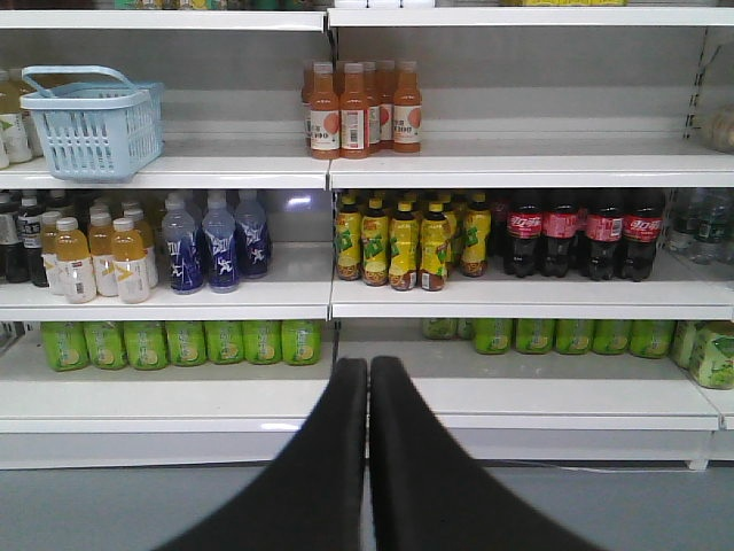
**Please tell me the depth of the spot at pixel (77, 284) as seen from the camera.**
4.0 ft.

**Camera-to-spot at pixel (574, 207) range?**
4.3 ft.

**Does the spot at pixel (673, 472) lie beyond 2 ft of the camera?**
Yes.

**Need depth of the spot at pixel (241, 316) from the camera.**
4.1 ft.

**Estimate how far from the lens the spot at pixel (475, 241) is.**
4.4 ft.

**How far off is the spot at pixel (162, 47) from whoever took this picture?**
4.5 ft.

**Could you work out the distance between the spot at pixel (475, 241) and the spot at pixel (77, 284)?**
2.9 ft.

